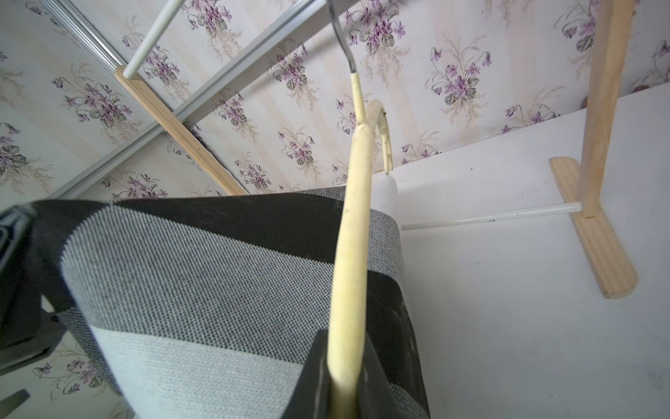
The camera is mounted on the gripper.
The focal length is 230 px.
Tell me: the point at (68, 318) or the point at (465, 222), which is nearer the camera?
The point at (68, 318)
Guess how far the scarf at (203, 290) is from the lens.
Approx. 12.7 cm
Find the distance between the point at (173, 325) and the camera.
Approx. 11.7 cm
